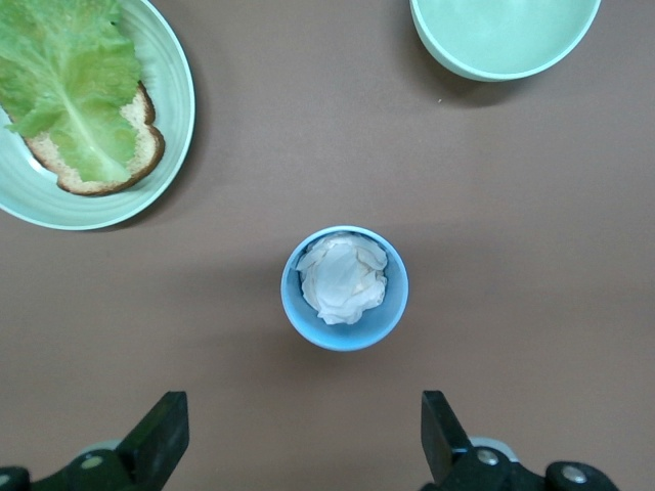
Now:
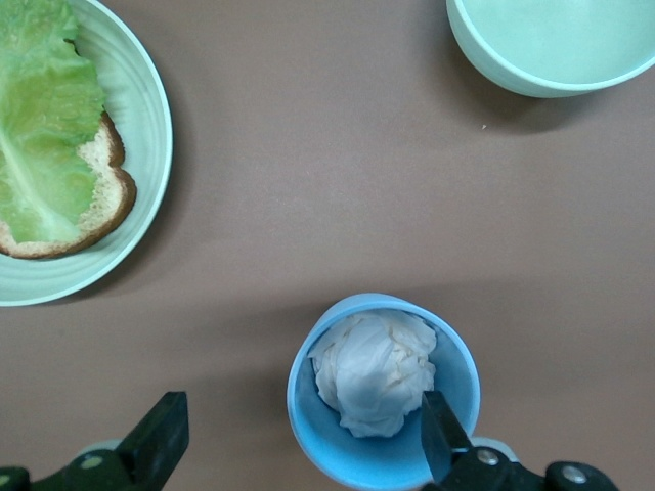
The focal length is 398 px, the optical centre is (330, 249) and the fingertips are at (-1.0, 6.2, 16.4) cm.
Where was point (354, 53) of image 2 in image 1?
[339, 36]
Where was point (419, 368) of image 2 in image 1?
[375, 281]
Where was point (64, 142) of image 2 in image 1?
[110, 104]
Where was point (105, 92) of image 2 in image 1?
[139, 63]
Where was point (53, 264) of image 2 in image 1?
[101, 200]
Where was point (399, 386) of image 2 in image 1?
[361, 294]
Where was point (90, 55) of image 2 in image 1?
[126, 32]
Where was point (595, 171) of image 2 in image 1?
[525, 139]
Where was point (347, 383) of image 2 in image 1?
[323, 288]
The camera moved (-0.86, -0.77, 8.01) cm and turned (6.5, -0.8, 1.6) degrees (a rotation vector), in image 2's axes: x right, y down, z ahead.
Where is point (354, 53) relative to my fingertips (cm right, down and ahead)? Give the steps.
Same point in image 1: (339, 36)
Lens distortion: small
With the camera's turn undone = (339, 36) rotated by (-6.5, 0.8, -1.6) degrees = (339, 91)
Disparity in y = 91 - 53 = 38 px
Pixels from centre = 91 - 249 = -158 px
Depth = (focal length * move down - pixels from centre * move ahead) / disparity = (398 * (-0.77) - (-158) * 8.01) / 38 = (-306.46 - (-1265.58)) / 38 = 959.12 / 38 = 25.2 cm
Right of the camera = (x - centre x) * depth / focal length = (354 - 330) * 25.2 / 398 = 1.5 cm
Down from the camera = (y - centre y) * depth / focal length = (53 - 249) * 25.2 / 398 = -12.4 cm
From the fingertips = (right, down, depth) - fingertips = (1.5, -12.4, 25.2) - (-1.0, 6.2, 16.4) = (2.5, -18.6, 8.8) cm
Between the fingers? no
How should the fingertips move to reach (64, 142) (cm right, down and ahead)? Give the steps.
Same point in image 1: (110, 104)
Lens distortion: small
With the camera's turn undone = (110, 104) rotated by (-6.5, 0.8, -1.6) degrees = (121, 160)
Disparity in x = 121 - 64 = 57 px
Pixels from centre = 121 - 330 = -209 px
Depth = (focal length * move right - pixels from centre * move ahead) / disparity = (398 * (-0.86) - (-209) * 8.01) / 57 = (-342.28 - (-1674.09)) / 57 = 1331.81 / 57 = 23.4 cm
Right of the camera ≈ -15.9 cm
Down from the camera ≈ -6.4 cm
From the fingertips = (right, down, depth) - fingertips = (-15.9, -6.4, 23.4) - (-1.0, 6.2, 16.4) = (-14.9, -12.6, 7.0) cm
Between the fingers? no
